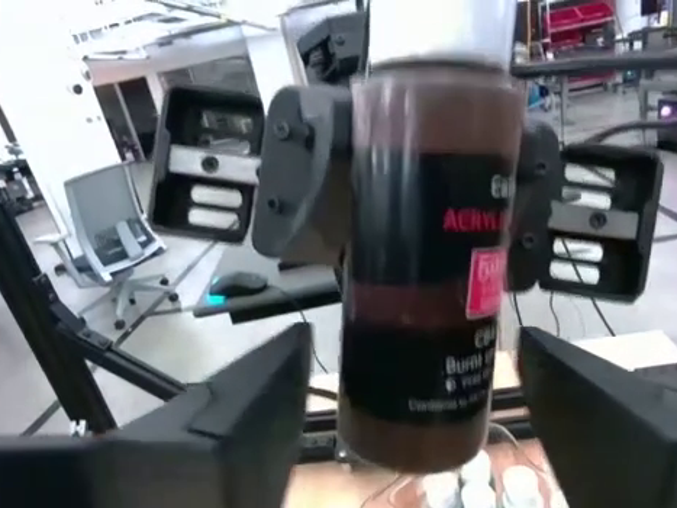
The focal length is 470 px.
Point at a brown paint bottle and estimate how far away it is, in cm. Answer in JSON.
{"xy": [438, 99], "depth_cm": 8.7}
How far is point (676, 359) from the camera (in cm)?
62.3
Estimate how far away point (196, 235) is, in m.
0.181
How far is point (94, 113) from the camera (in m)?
3.550
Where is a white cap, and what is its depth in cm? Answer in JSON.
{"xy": [467, 34], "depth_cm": 8.9}
